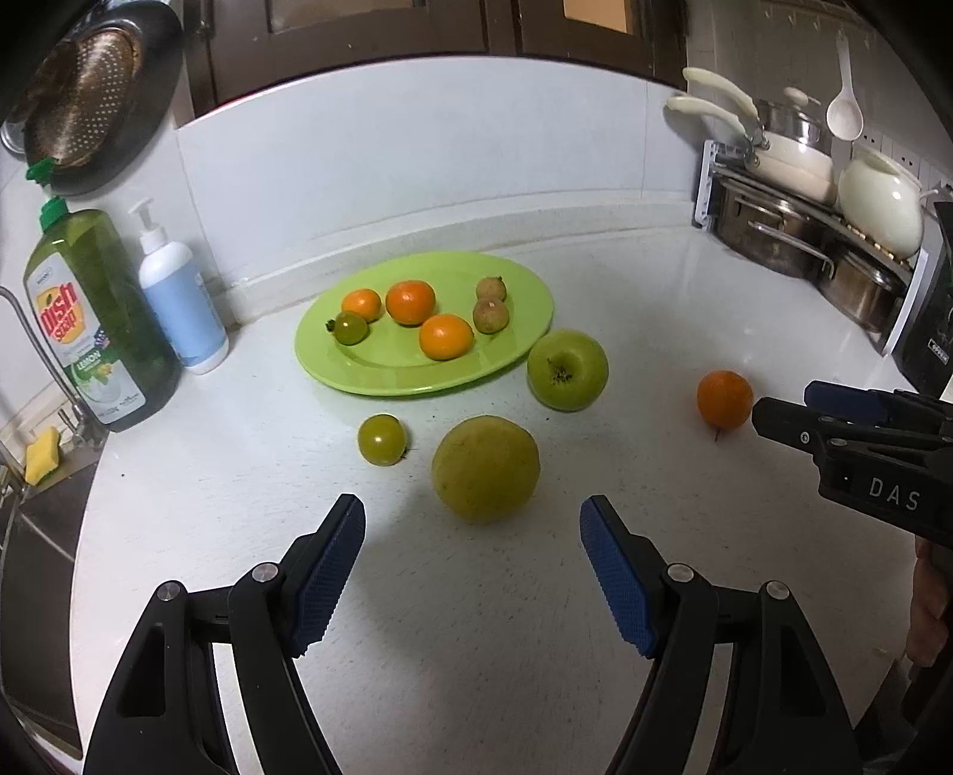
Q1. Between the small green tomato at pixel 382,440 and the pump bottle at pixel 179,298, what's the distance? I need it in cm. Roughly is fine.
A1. 24 cm

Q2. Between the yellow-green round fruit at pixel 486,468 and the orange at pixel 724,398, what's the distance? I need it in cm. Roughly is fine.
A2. 15 cm

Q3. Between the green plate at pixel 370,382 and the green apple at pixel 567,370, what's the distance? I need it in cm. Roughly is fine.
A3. 12 cm

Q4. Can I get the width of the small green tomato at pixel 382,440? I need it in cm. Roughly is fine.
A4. 3 cm

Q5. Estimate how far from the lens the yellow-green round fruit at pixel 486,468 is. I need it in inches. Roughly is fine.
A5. 6 in

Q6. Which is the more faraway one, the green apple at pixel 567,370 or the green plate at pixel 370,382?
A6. the green plate

